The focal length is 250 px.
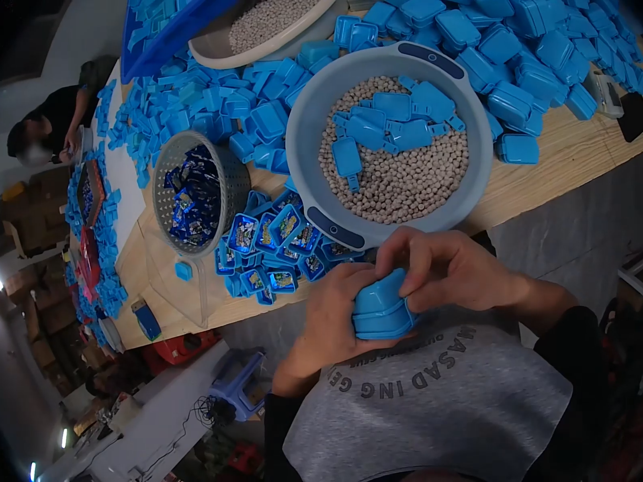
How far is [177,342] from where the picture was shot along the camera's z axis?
1.523 metres

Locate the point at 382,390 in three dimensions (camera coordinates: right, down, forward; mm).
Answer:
(53, 135, 189)

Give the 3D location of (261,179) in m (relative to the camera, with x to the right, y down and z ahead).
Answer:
(-0.112, -0.116, 0.444)

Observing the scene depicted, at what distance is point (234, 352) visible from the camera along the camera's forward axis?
1908mm

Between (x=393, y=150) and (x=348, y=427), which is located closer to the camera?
(x=348, y=427)

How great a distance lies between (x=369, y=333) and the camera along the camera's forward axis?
18.5 cm

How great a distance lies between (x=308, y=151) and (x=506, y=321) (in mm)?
387

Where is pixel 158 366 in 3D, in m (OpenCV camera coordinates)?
(-1.522, 1.125, 1.685)

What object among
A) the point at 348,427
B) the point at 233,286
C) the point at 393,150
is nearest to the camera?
the point at 348,427

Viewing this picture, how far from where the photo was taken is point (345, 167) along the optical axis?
0.351m

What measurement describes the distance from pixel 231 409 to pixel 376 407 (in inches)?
66.19

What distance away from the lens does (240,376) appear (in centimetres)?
140.3

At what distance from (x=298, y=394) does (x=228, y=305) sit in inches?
13.52

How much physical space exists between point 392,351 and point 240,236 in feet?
0.915

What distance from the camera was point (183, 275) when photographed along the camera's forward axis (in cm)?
60.4

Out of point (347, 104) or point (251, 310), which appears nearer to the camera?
point (347, 104)

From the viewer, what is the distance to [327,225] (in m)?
0.324

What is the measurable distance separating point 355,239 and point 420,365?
177 millimetres

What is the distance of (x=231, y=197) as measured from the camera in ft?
1.260

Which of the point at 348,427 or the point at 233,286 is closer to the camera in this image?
the point at 348,427

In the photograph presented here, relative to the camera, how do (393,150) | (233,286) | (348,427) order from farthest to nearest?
(233,286) → (393,150) → (348,427)

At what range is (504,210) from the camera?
11.74 inches

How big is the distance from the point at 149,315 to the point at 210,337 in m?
1.082
